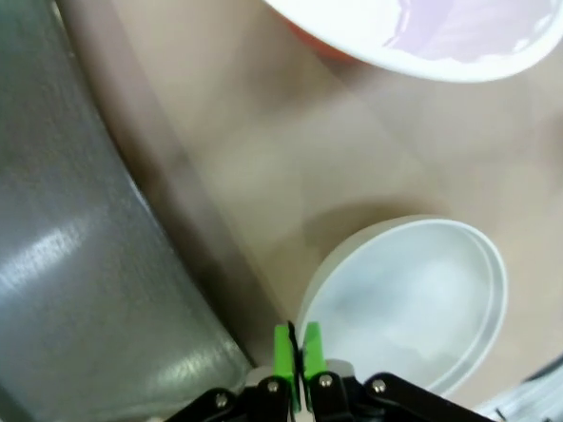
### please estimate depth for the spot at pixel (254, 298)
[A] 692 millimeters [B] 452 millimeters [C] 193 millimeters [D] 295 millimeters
[C]

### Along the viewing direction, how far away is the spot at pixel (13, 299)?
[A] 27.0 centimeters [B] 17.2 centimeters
[B]

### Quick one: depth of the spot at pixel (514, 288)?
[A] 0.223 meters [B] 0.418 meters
[A]

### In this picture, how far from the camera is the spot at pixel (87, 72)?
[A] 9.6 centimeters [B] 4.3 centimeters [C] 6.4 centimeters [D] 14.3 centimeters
[D]

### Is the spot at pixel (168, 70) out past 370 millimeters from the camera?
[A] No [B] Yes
[A]

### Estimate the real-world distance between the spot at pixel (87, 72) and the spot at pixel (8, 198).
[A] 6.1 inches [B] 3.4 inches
[B]

